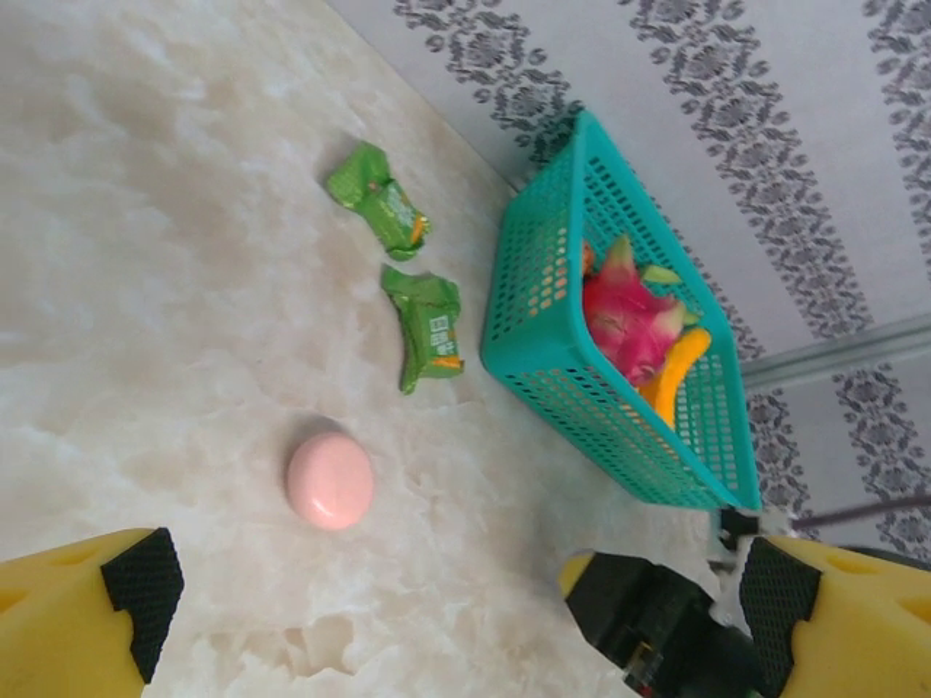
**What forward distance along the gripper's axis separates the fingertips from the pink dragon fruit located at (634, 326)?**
14.3 inches

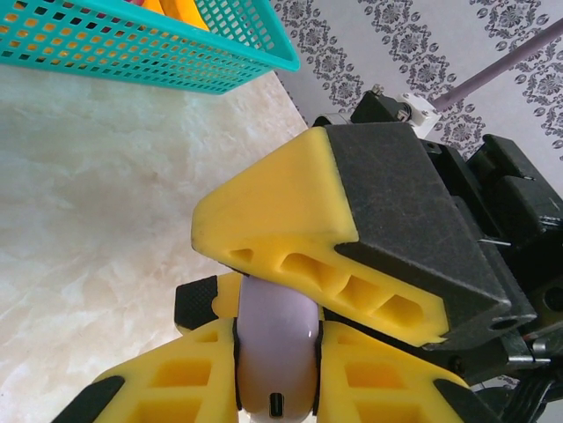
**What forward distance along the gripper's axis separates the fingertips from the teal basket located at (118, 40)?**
8.6 inches

